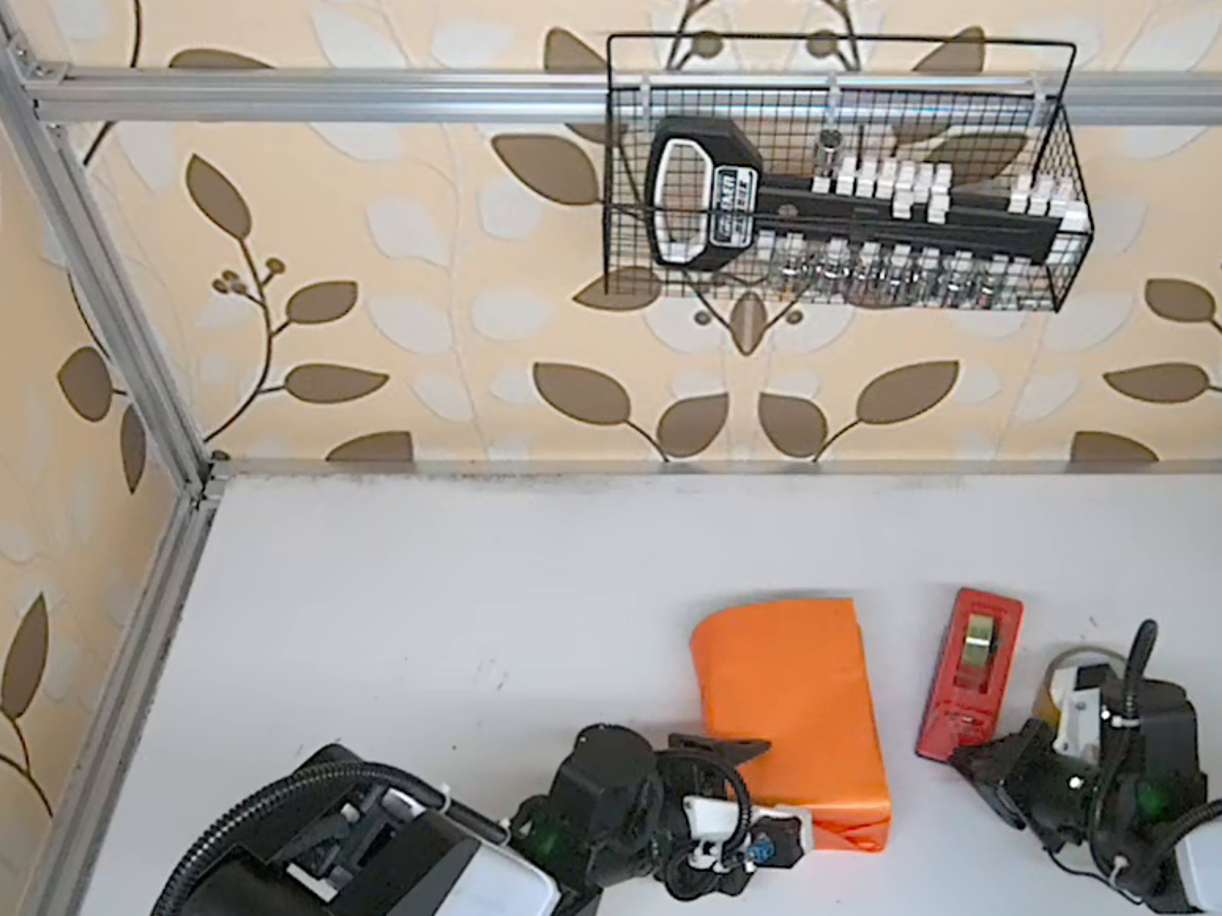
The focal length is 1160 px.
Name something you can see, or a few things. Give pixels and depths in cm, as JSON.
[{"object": "black socket tool set", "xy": [710, 201], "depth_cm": 85.4}]
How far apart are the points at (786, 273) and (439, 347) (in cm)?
39.8
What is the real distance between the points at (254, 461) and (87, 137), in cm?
37.0
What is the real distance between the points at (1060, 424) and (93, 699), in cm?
100.1
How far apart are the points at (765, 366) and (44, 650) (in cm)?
71.7
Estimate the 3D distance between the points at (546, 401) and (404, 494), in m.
0.178
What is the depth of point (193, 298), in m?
1.108
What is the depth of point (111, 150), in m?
0.993
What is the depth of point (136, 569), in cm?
120.3
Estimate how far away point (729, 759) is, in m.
0.862
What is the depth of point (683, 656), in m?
1.056
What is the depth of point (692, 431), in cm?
123.1
